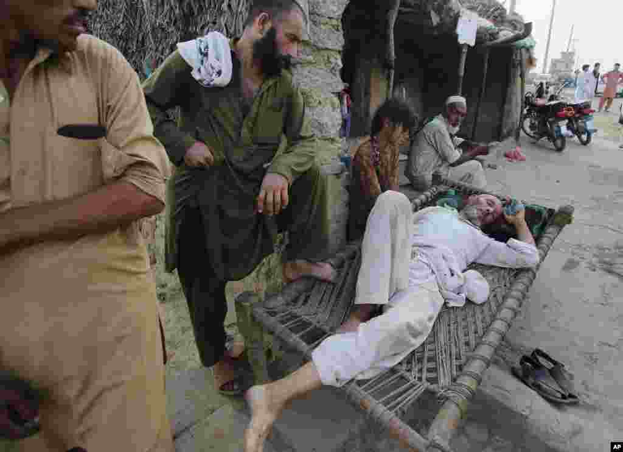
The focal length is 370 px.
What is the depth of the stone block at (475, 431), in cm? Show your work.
Edge pixels: (463, 432), (490, 432)
Real span ≈ 15.3 cm
Apparent span = 490 - 463 = 27 px
Distance = focal length × real span / apparent span = 370 × 15.3 / 27 = 209.7 cm
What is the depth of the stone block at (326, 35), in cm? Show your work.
Edge pixels: (325, 16), (325, 49)
Real span ≈ 21.9 cm
Apparent span = 49 - 16 = 33 px
Distance = focal length × real span / apparent span = 370 × 21.9 / 33 = 245.5 cm
